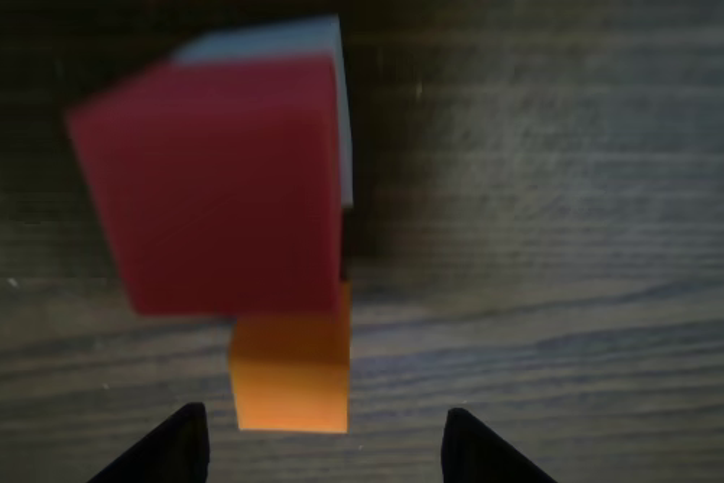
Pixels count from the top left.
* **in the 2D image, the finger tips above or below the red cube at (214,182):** Below.
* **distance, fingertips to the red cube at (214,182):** 0.067 m.
